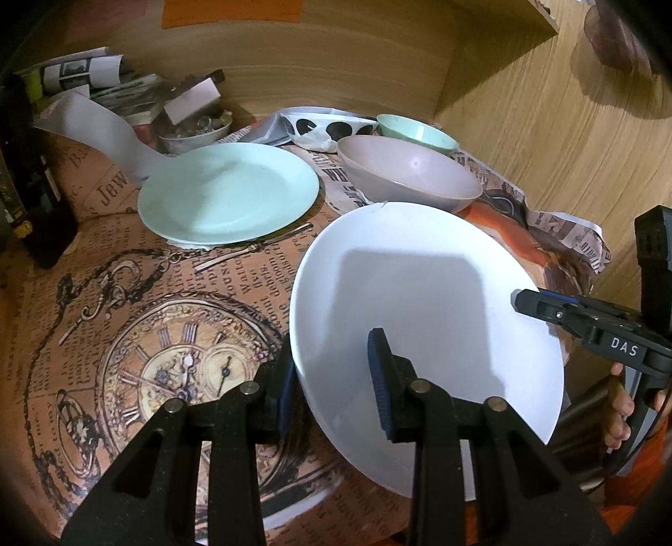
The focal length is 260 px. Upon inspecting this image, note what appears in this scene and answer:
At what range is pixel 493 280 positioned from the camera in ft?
0.574

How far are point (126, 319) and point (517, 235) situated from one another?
0.409 m

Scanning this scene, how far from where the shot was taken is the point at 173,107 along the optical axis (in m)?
0.222

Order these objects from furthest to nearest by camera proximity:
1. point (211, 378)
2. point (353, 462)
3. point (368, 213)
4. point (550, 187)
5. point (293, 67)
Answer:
point (293, 67) > point (550, 187) > point (368, 213) > point (211, 378) > point (353, 462)

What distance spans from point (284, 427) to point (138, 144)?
316mm

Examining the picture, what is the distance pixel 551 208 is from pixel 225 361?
1.439ft

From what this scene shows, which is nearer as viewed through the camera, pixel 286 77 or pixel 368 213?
pixel 368 213

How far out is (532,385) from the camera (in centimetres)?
12.3

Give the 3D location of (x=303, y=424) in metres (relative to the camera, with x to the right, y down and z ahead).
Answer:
(-0.016, 0.076, 0.114)

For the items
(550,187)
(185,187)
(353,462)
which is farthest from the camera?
(550,187)

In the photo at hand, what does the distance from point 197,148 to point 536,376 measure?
402 millimetres

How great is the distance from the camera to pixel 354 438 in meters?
0.086

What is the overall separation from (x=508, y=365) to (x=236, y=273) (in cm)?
20.1

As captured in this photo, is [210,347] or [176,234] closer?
[210,347]

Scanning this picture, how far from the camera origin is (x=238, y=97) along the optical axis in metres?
0.308

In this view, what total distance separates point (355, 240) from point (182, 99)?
28.6 centimetres

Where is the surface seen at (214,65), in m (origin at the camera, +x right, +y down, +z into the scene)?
(-0.175, -0.299, 0.250)

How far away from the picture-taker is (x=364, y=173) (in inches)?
7.76

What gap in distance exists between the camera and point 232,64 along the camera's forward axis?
0.262 m

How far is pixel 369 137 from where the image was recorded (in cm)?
27.6

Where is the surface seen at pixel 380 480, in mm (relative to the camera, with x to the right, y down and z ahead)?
(16, 77, 72)

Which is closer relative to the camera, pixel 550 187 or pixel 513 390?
pixel 513 390

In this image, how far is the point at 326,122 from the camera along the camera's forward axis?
276mm
